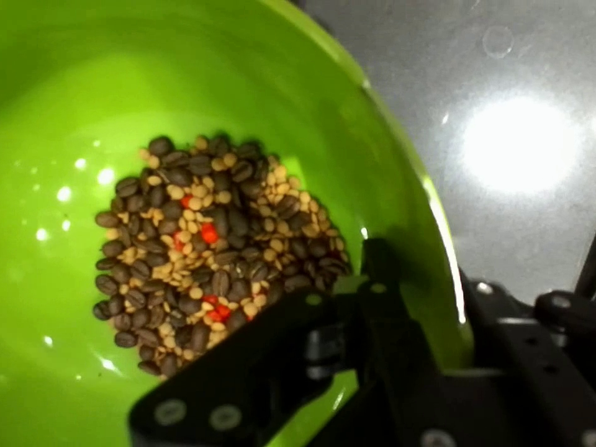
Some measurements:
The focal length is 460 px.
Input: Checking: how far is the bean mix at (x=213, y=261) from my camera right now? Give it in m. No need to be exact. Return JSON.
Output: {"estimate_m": 0.20}
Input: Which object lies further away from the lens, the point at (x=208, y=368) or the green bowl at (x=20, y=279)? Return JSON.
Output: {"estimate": "green bowl at (x=20, y=279)"}
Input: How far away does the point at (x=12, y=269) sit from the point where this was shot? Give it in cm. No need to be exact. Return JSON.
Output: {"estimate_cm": 19}
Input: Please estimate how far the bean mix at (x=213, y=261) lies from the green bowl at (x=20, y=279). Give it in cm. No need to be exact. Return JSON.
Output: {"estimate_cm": 8}
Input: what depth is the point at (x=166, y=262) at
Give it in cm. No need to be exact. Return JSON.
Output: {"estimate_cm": 20}
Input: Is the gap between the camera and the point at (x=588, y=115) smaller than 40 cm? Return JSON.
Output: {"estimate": true}
